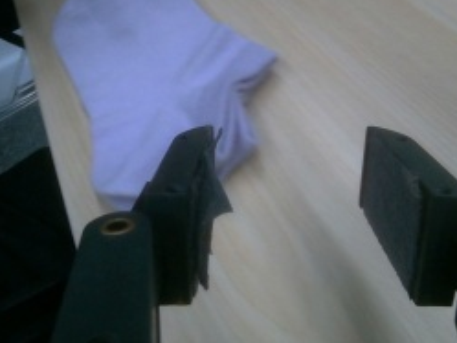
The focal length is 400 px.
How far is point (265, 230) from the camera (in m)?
0.150
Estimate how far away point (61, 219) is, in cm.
30.0
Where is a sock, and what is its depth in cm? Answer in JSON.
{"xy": [158, 66], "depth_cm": 20.4}
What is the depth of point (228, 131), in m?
0.167
